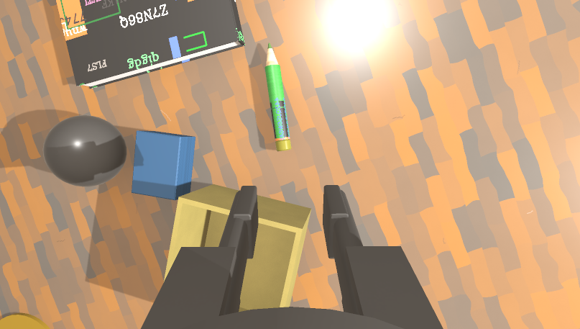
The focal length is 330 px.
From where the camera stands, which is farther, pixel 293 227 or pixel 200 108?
pixel 200 108

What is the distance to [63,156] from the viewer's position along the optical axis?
10.70 inches

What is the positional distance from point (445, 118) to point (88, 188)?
1.186 feet

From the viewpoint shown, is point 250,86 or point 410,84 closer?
point 410,84

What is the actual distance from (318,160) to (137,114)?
0.188 m

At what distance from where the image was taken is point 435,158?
0.288 metres

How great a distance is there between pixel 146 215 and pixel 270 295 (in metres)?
0.151

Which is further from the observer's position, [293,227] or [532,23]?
[532,23]

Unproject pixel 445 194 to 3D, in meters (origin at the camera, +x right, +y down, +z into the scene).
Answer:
(0.136, 0.027, 0.289)

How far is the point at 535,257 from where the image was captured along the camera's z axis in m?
0.281

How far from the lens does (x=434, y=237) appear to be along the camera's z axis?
29.3 cm

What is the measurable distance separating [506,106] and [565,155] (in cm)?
6.2

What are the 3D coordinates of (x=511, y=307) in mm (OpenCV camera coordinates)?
(193, 124, 288)

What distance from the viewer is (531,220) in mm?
280

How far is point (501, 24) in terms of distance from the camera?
0.271m

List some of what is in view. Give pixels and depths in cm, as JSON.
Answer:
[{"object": "marker", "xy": [277, 102], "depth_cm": 29.2}, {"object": "ball", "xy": [85, 150], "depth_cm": 27.6}, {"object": "block", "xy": [162, 164], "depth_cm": 29.6}, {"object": "bin", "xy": [268, 243], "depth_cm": 31.6}]

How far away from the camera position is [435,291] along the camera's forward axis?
0.297m

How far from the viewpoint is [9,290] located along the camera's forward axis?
37.4 cm
